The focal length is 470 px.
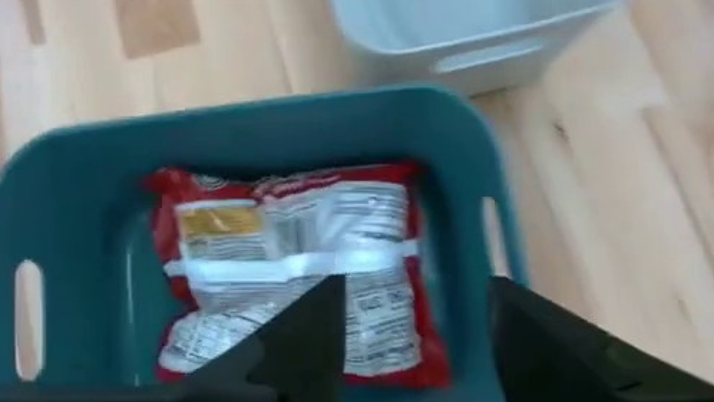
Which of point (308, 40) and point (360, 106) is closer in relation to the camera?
point (360, 106)

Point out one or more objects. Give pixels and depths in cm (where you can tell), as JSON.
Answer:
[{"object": "teal tray", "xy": [68, 185], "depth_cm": 21.9}, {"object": "silver-and-red noodle packet", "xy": [290, 289]}]

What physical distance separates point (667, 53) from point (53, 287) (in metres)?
0.370

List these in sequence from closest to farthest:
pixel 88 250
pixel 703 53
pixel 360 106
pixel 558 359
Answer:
pixel 558 359 → pixel 360 106 → pixel 88 250 → pixel 703 53

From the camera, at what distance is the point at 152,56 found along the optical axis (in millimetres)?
267

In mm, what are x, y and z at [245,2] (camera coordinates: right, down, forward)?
(-66, -118, 281)

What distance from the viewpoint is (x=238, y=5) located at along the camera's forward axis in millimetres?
280

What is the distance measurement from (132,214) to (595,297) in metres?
0.263

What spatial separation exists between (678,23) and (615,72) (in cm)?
5.7

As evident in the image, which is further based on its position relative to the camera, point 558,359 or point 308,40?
point 308,40

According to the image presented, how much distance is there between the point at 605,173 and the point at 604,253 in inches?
1.91

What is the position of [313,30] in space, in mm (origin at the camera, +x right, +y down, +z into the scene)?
(-25, -99, 273)

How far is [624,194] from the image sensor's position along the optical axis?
26.5 cm

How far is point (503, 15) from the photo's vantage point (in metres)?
0.291

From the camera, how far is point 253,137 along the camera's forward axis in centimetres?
21.1

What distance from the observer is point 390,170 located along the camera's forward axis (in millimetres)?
228

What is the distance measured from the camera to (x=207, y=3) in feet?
0.921

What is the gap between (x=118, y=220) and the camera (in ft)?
0.846
